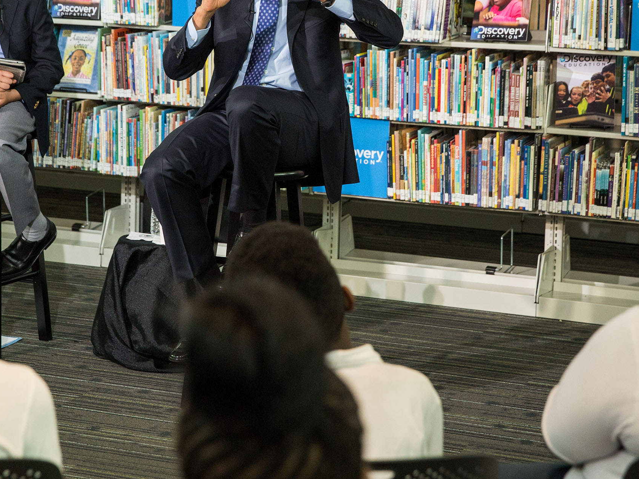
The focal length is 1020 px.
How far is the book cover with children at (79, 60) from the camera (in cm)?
476.6
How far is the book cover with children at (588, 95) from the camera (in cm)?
412.1
